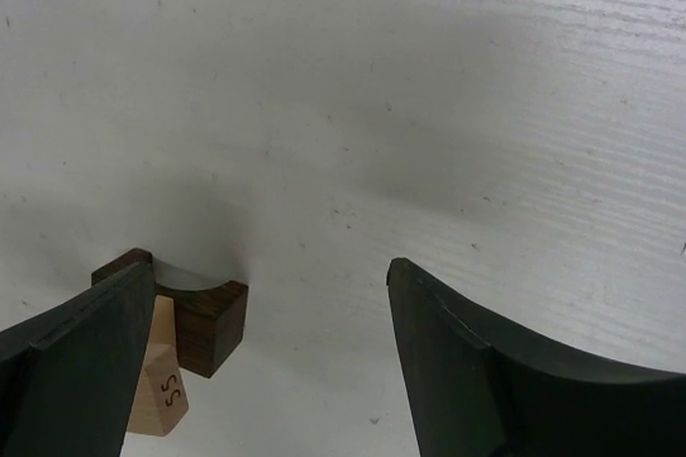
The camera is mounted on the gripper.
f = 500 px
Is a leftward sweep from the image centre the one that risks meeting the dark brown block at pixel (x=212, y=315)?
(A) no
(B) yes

(B) yes

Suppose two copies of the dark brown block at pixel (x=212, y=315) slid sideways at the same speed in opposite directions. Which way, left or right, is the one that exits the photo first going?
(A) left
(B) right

(A) left

